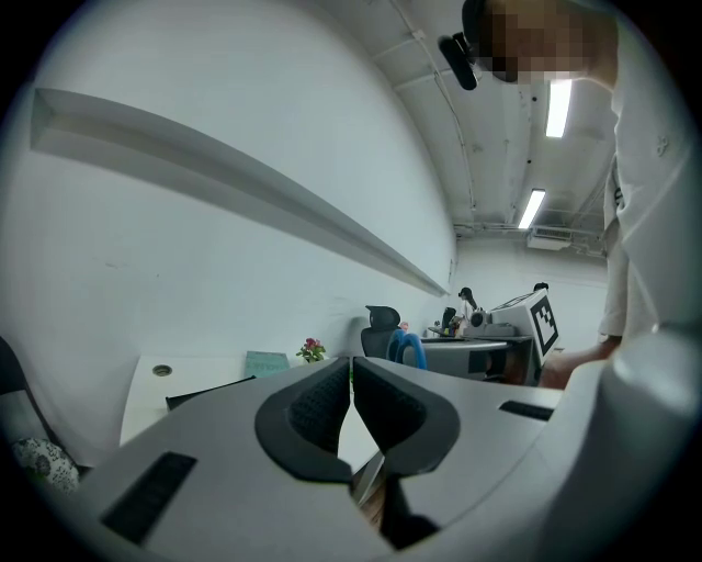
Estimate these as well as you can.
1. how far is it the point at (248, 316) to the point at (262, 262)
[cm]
Best guess: 23.2 cm.
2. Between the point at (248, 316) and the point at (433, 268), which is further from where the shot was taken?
The point at (433, 268), I'd say.
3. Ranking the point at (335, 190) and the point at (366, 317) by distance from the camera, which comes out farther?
That would be the point at (366, 317).
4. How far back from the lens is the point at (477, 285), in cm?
Around 350.8 cm.
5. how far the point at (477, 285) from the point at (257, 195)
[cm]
Straight line: 460.7 cm.
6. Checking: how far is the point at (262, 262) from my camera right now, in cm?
The camera is 64.1 cm from the point at (262, 262).
